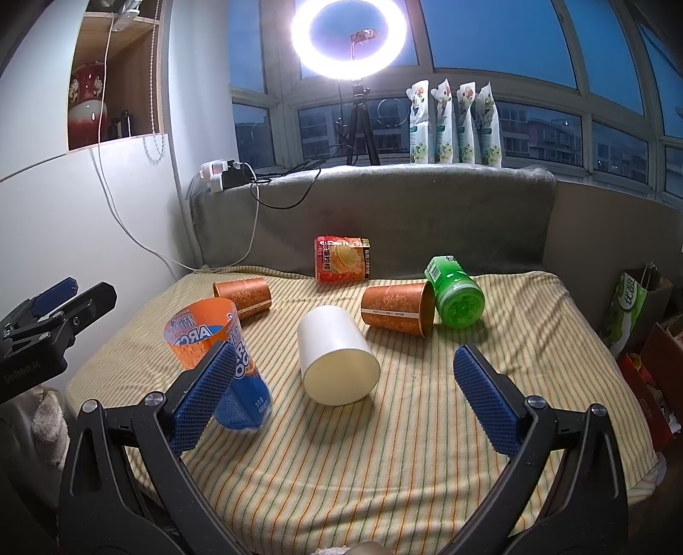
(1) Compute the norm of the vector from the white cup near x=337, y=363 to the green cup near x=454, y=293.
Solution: Straight line: 17.3 cm.
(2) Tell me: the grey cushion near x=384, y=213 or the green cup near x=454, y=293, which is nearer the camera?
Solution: Looks like the green cup.
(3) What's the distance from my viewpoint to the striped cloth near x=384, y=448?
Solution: The camera is 18.7 cm from the striped cloth near x=384, y=448.
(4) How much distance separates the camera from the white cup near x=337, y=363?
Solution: I'd say 21.8 cm.
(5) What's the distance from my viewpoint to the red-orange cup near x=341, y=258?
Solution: That's 44.9 cm.
